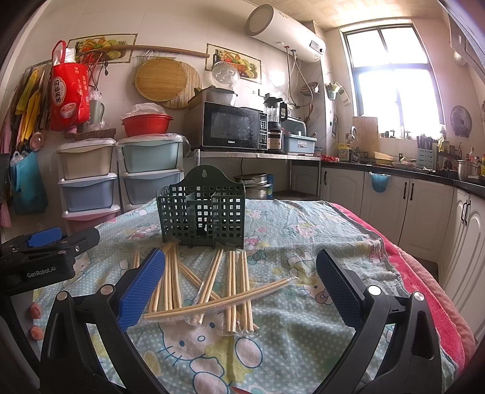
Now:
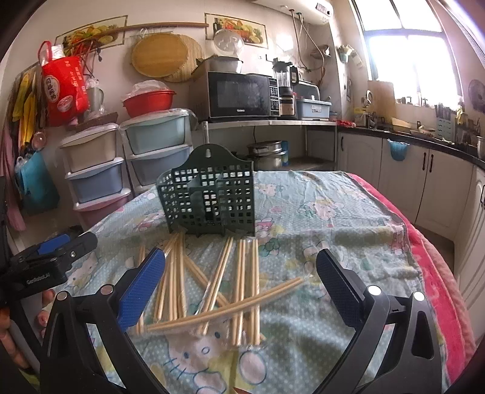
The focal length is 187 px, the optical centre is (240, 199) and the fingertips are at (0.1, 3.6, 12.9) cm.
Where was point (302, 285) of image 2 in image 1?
[288, 285]
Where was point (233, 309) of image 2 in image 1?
[227, 301]
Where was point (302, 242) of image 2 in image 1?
[286, 253]
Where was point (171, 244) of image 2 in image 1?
[165, 251]
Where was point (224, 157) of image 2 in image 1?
[219, 178]
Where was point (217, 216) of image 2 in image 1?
[209, 230]
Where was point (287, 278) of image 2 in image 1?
[274, 280]
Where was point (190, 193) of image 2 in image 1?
[187, 206]
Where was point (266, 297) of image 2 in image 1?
[257, 292]
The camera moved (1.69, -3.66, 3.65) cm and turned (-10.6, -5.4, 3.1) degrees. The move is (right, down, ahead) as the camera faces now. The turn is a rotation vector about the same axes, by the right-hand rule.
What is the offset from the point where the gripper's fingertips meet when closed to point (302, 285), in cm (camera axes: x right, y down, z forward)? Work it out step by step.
Match in image 1: (288, 285)
Lens distortion: large, but it mostly cancels out here
With the camera's turn undone = (288, 285) rotated by (10.6, 5.4, -3.1) degrees = (307, 245)
Disparity in y = 245 - 285 = -40 px
Pixels from centre = 245 - 199 = 46 px
Depth = (focal length · move down - pixels from centre · move ahead) / disparity = (187 · (-3.66) - 46 · 3.65) / (-40) = (-684.42 - 167.9) / (-40) = -852.32 / (-40) = 21.3 cm
Right of the camera ≈ 8.0 cm
Down from the camera ≈ 11.2 cm
From the fingertips = (right, down, depth) - fingertips = (8.0, 11.2, 21.3) - (0.1, 3.6, 12.9) = (7.9, 7.6, 8.4) cm
Between the fingers? no
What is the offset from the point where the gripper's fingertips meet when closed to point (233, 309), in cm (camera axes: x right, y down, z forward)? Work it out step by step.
Match in image 1: (227, 301)
Lens distortion: too large to triangulate
Depth ≈ 17.5 cm
Right of the camera ≈ -0.7 cm
Down from the camera ≈ 11.8 cm
From the fingertips = (right, down, depth) - fingertips = (-0.7, 11.8, 17.5) - (0.1, 3.6, 12.9) = (-0.8, 8.2, 4.6) cm
Between the fingers? no
